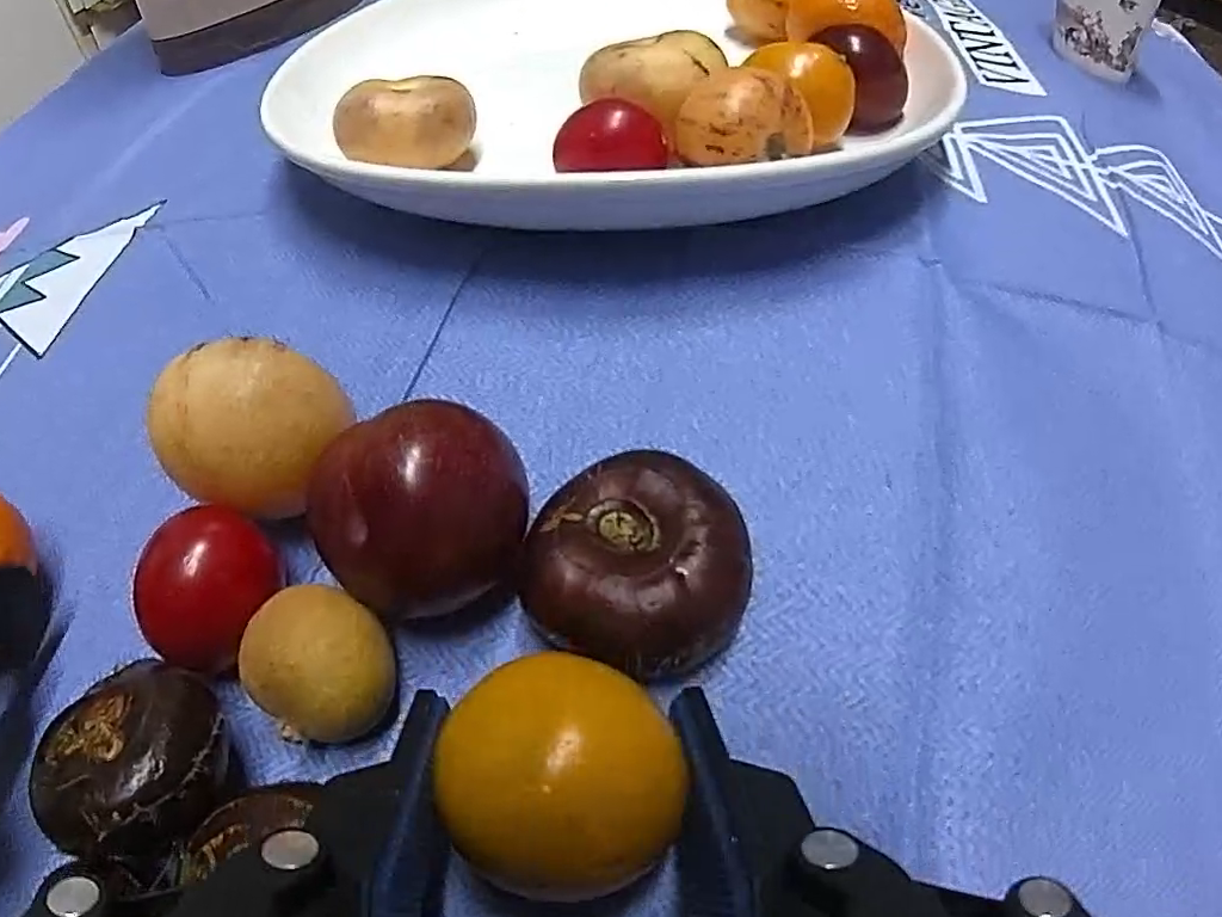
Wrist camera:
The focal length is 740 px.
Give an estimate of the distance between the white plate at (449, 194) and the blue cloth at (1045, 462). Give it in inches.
6.3 in
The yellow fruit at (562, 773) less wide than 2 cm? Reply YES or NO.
NO
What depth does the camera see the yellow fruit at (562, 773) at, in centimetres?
9.2 cm
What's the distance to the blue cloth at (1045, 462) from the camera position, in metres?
0.147 m
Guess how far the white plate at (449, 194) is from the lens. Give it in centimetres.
16.9 cm
